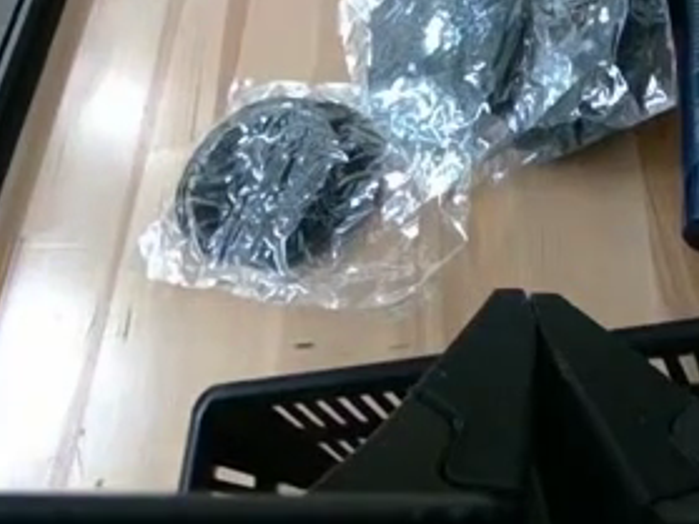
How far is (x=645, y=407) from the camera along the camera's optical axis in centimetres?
7.0

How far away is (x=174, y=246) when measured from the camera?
348 mm

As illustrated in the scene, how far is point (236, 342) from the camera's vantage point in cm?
31.0

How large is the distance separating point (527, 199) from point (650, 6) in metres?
0.074

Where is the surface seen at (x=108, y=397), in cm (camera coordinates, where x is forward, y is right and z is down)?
(33.3, -9.2, 5.2)

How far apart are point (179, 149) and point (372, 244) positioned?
12.8 cm

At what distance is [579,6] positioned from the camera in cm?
25.3

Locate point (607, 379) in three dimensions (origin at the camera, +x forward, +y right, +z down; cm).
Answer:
(7.7, 2.5, 1.1)

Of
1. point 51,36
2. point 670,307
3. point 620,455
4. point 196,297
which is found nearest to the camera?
point 620,455

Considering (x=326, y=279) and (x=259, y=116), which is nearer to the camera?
(x=326, y=279)

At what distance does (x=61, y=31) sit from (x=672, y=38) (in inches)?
14.60

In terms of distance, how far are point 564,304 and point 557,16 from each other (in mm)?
191

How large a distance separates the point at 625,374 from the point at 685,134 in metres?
0.166

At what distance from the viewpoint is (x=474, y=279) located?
26.7 centimetres

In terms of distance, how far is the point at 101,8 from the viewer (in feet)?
1.556

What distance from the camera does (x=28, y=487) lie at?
33.4 cm

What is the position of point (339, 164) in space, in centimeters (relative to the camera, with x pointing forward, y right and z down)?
(29.5, -0.3, -3.6)

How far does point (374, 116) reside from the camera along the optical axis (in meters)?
0.315

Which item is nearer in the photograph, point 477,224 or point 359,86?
point 477,224

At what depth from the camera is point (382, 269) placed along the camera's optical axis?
28.8 cm

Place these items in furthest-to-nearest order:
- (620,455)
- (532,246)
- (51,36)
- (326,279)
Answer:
(51,36) > (326,279) > (532,246) > (620,455)

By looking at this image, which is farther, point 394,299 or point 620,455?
point 394,299

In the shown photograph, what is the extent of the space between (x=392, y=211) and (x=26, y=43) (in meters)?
0.286
